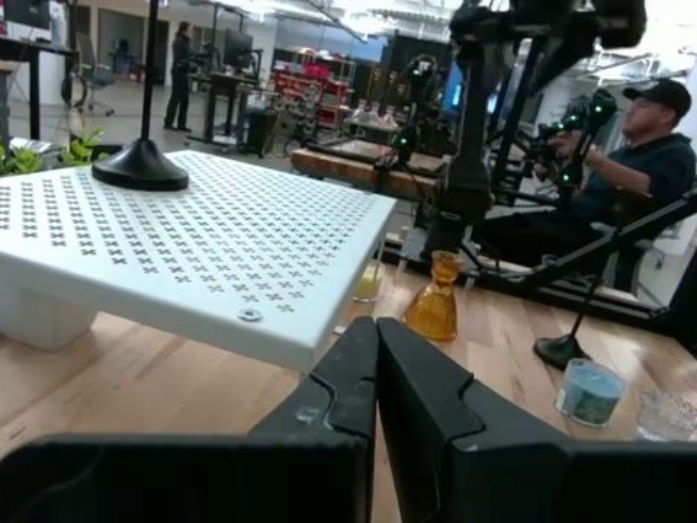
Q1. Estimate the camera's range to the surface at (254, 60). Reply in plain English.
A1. That's 3.69 m.

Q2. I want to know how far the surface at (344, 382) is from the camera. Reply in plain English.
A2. Close to 0.07 m.

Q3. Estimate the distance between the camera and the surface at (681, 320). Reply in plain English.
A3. It's roughly 0.70 m from the lens.

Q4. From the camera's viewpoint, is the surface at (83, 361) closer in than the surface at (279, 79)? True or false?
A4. true

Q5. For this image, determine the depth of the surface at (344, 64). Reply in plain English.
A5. The camera is 3.59 m from the surface at (344, 64).

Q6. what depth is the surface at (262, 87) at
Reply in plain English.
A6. 3.68 m from the camera.

